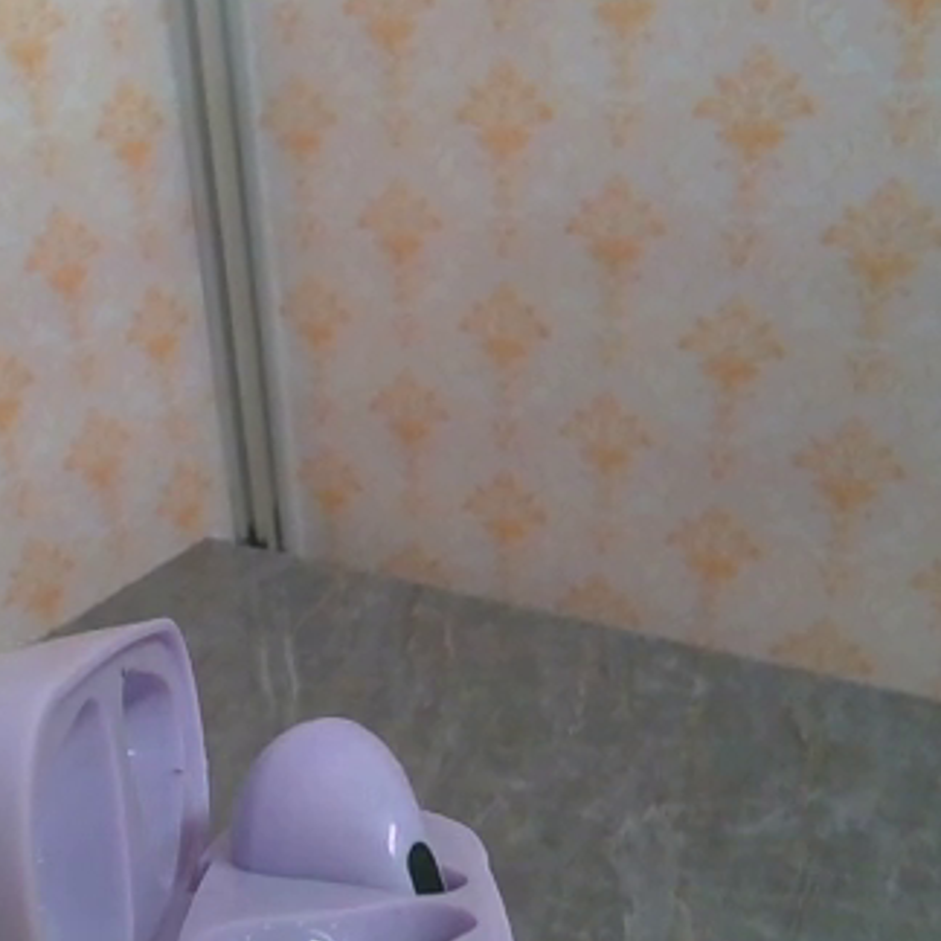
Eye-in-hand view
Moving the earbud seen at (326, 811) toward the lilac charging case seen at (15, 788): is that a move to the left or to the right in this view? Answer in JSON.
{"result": "left"}
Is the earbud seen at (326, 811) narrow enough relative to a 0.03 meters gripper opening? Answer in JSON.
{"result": true}
